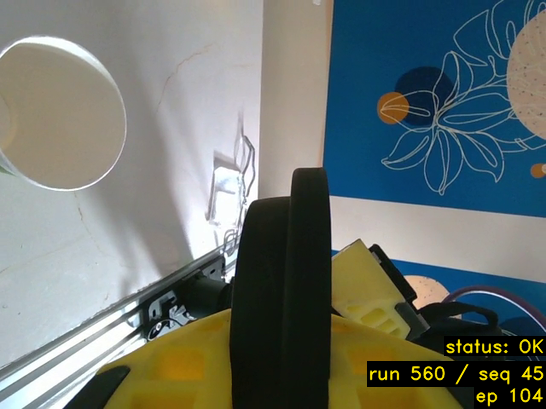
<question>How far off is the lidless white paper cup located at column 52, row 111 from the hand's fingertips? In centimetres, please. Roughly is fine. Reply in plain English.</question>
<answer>Measured at the fingertips, my distance to the lidless white paper cup located at column 52, row 111 is 24 cm.</answer>
